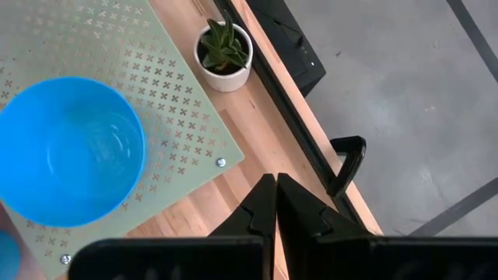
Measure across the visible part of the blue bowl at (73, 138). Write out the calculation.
Real size ≈ 11.8 cm
Edge pixels: (72, 77), (72, 225)
Size in pixels = 225 - 77 = 148 px
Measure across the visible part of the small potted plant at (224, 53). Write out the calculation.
Real size ≈ 7.3 cm
Edge pixels: (199, 65), (250, 41)
Size in pixels = √((250 - 199)² + (65 - 41)²) = 56 px
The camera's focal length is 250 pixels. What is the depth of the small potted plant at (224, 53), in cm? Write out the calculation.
Distance from the camera = focal length · real size / size in pixels = 250 · 7.3 / 56 = 32.6 cm
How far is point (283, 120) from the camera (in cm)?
39.5
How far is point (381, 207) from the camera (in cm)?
124.7
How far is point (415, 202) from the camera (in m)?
1.253
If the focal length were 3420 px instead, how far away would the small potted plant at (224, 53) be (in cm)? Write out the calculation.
Distance from the camera = focal length · real size / size in pixels = 3420 · 7.3 / 56 = 445.8 cm
